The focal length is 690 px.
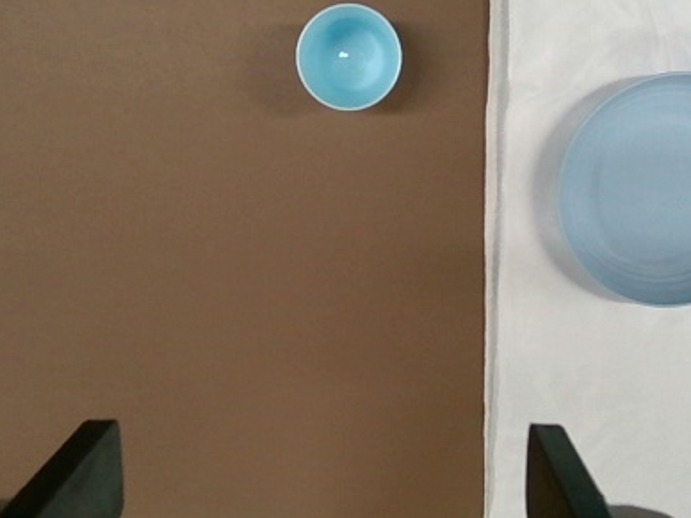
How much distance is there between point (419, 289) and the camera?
0.619m

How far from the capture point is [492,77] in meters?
0.569

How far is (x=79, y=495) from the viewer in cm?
13.5

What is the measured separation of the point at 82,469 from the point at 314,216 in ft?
1.573

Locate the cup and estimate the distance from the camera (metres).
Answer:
(346, 57), 0.566 metres

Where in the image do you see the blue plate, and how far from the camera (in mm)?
(677, 186), 576 mm

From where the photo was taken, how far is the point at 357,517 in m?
0.678

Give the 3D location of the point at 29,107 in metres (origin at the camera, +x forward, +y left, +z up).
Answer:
(0.596, 0.274, 0.132)

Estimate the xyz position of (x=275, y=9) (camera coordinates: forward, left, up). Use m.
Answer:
(0.566, 0.059, 0.209)

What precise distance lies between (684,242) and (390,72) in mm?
293

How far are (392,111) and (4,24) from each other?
33.9cm

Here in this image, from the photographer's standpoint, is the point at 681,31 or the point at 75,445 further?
the point at 681,31

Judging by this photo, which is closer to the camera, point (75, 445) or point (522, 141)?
point (75, 445)

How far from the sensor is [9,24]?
0.579 meters

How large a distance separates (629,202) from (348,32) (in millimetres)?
279

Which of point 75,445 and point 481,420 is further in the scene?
point 481,420

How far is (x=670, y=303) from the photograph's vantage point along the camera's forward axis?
1.919 feet

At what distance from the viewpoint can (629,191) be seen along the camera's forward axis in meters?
0.580

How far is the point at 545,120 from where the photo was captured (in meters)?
0.574
